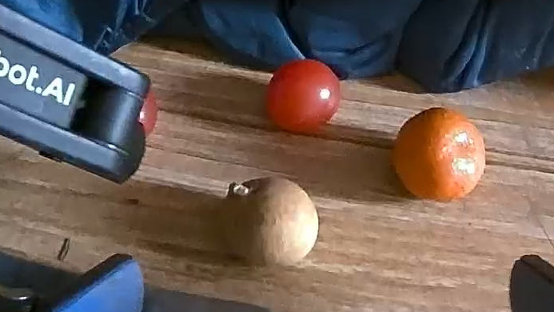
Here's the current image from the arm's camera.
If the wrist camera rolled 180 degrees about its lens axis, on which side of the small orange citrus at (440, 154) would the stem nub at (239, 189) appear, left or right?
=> right
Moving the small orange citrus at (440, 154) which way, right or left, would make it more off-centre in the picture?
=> right
